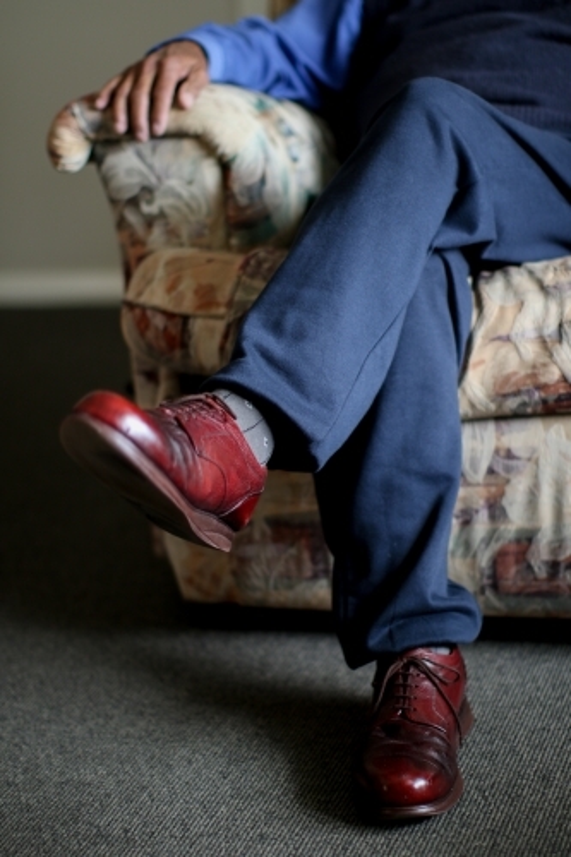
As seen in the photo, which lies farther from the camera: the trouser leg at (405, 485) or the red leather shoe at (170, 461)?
The trouser leg
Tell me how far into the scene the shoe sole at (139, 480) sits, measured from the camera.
151.7 centimetres
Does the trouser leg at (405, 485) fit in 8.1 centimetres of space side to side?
No
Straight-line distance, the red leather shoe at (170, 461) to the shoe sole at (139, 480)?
3.9 centimetres
